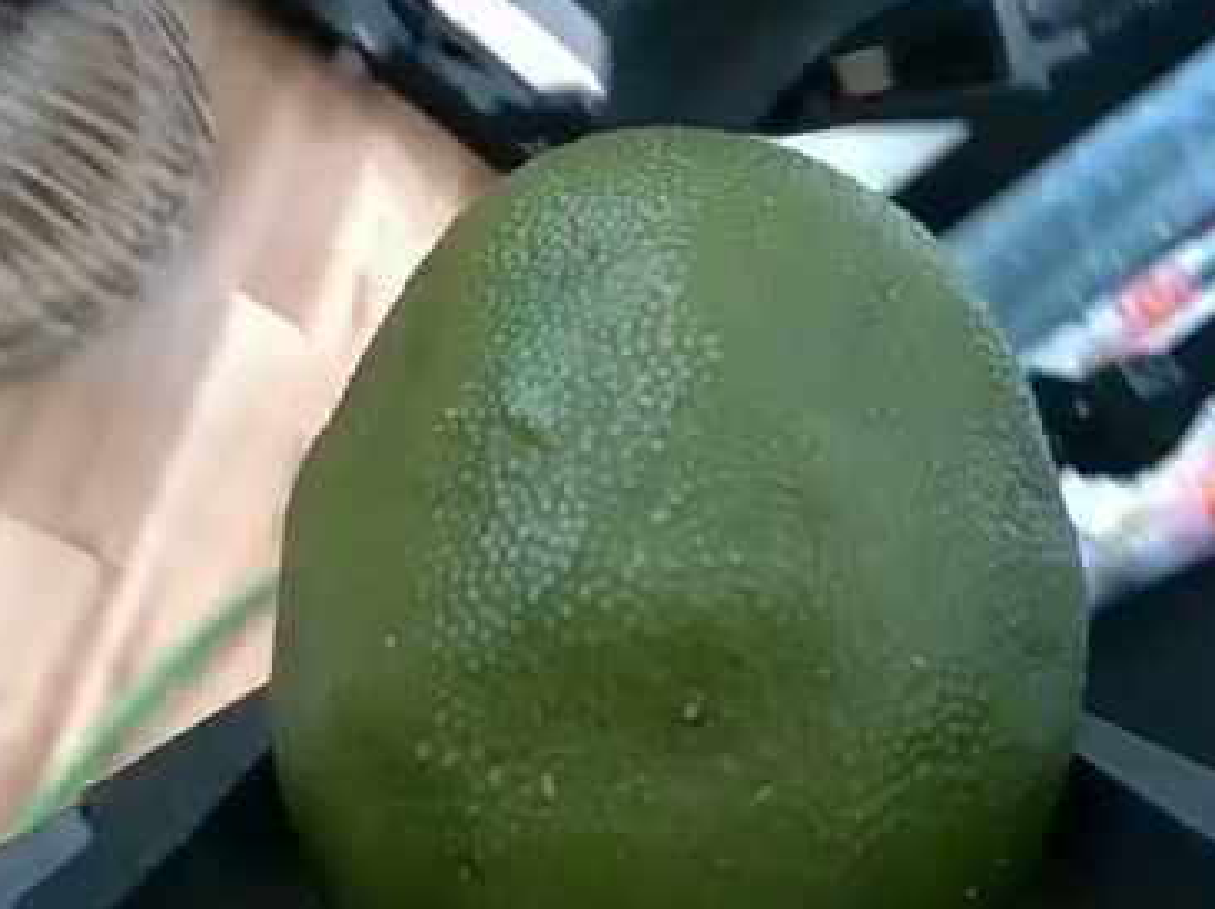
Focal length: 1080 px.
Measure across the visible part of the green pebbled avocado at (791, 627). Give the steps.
Real size ≈ 6.3 cm
Opposite edges: (280, 627), (1083, 627)
Size in the image = 1083 − 280 = 803 px
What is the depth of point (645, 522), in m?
0.071
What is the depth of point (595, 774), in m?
0.071
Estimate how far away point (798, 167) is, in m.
0.086
